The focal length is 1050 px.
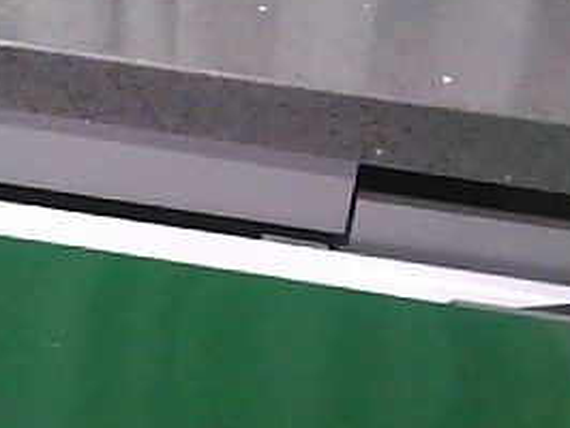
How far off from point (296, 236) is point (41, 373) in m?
0.302

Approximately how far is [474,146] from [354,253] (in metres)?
0.095

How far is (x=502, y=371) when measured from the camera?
0.373 metres

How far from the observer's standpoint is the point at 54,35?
1.916 ft

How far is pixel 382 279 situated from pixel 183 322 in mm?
230

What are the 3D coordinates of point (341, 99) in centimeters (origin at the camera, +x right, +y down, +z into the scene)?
(2.9, -6.0, 56.1)

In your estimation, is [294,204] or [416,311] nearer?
[416,311]

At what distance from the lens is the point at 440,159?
1.878 ft

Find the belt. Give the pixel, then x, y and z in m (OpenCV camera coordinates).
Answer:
(37, 356), at (-0.081, 0.046, 0.337)

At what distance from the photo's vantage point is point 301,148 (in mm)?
575

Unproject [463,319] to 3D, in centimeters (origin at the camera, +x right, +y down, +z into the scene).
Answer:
(6.6, 4.0, 40.2)

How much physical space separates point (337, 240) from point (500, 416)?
0.276m

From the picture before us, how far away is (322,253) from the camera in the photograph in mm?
599

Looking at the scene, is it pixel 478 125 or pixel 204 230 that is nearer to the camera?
pixel 478 125

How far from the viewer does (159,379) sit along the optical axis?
0.337 meters

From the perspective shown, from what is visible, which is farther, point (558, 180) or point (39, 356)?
point (558, 180)

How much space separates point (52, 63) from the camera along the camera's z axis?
0.559 meters

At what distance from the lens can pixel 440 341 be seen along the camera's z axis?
15.22 inches
